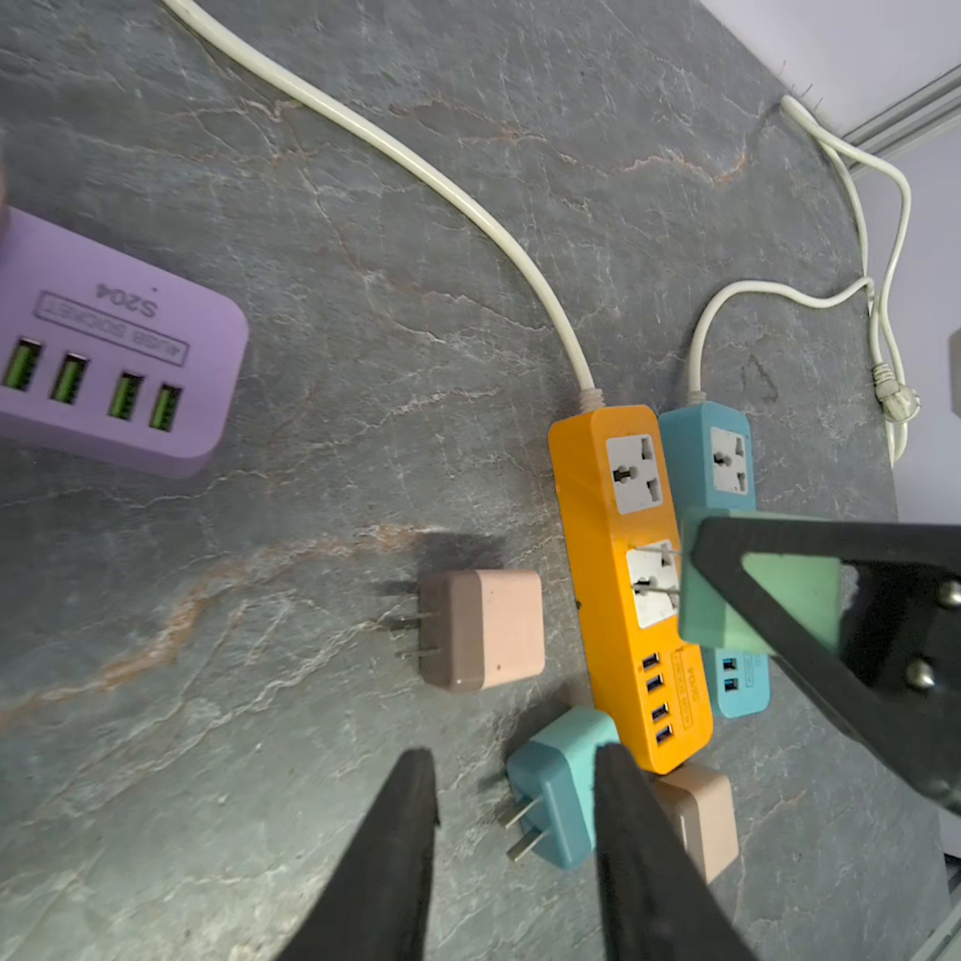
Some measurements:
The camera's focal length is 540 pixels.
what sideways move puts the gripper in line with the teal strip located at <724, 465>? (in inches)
5.0 to the right

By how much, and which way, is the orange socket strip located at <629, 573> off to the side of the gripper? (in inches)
2.4 to the right

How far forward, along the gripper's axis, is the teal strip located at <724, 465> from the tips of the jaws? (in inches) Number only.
8.3

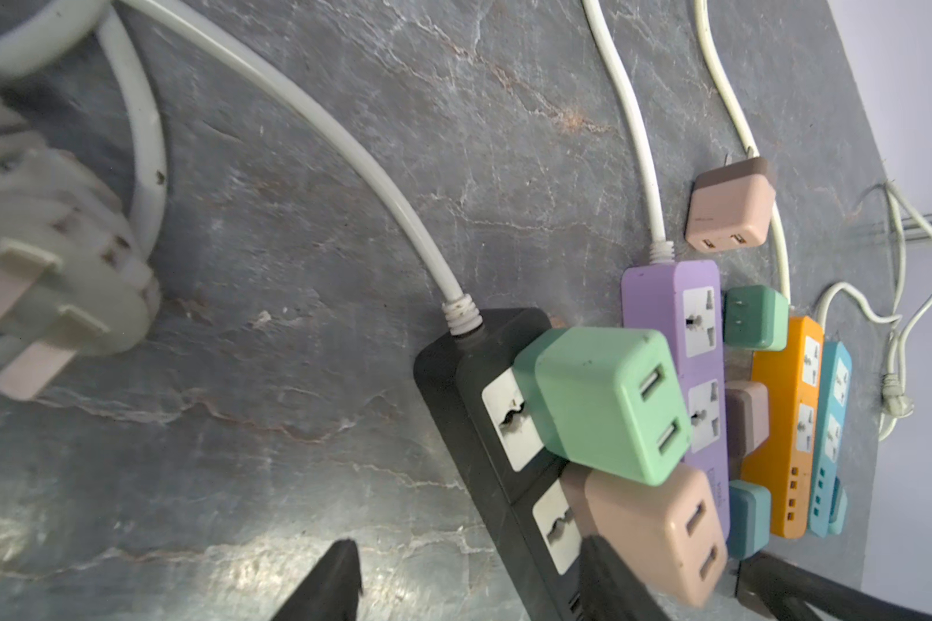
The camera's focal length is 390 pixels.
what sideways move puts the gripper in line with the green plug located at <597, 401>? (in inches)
1.6 to the right

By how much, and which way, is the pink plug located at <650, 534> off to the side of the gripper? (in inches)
2.4 to the right

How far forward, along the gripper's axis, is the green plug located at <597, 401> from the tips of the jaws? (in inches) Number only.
1.2

